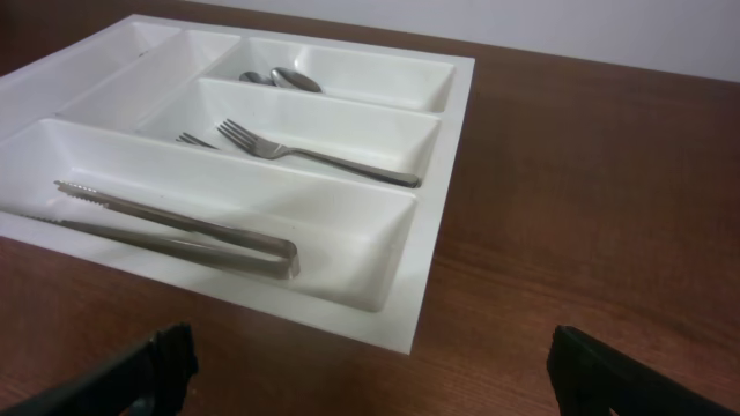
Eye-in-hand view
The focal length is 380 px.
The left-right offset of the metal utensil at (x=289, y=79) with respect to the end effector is 3.4in left.
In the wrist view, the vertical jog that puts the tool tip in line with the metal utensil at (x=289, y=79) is 1.1in up.
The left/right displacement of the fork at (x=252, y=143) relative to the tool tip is 4.3in left.
